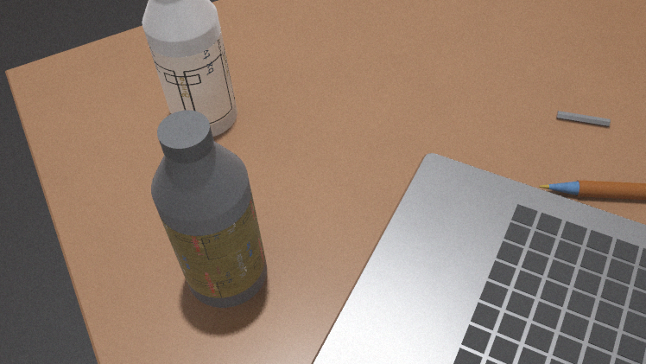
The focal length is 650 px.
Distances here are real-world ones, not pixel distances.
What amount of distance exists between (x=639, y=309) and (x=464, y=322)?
12.2 centimetres

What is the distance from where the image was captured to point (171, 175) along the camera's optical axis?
38.1 cm

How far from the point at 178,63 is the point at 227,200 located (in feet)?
0.557

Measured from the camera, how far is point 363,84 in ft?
2.022

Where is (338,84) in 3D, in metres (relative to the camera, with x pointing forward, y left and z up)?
(0.618, -0.015, 0.093)

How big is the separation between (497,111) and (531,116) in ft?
0.100

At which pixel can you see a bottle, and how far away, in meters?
(208,212), 0.388 meters

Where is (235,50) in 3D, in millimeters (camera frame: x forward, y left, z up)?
(655, 88, 132)

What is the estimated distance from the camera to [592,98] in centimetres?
59.2

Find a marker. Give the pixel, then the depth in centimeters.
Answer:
(631,190), 51.0 centimeters

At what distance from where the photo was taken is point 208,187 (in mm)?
383

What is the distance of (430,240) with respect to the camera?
489 mm

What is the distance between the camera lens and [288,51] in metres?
0.650

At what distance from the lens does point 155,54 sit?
1.694 ft

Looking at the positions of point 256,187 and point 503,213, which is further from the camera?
point 256,187

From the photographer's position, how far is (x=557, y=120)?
0.577 metres

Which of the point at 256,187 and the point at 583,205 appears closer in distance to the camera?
the point at 583,205

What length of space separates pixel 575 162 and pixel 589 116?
53mm
